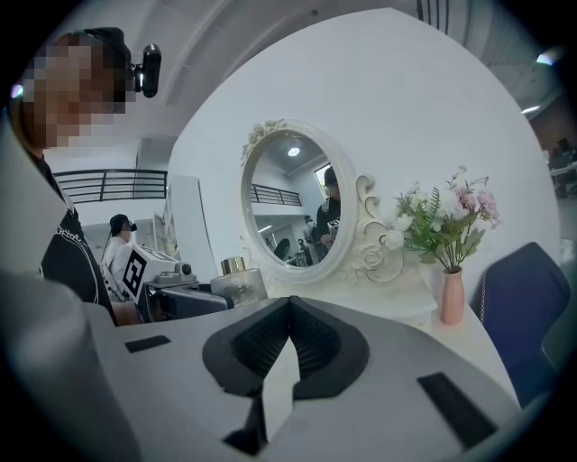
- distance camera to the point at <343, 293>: 40.6 cm
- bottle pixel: <236, 280>
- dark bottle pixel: not in view
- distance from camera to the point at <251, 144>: 56.5 cm
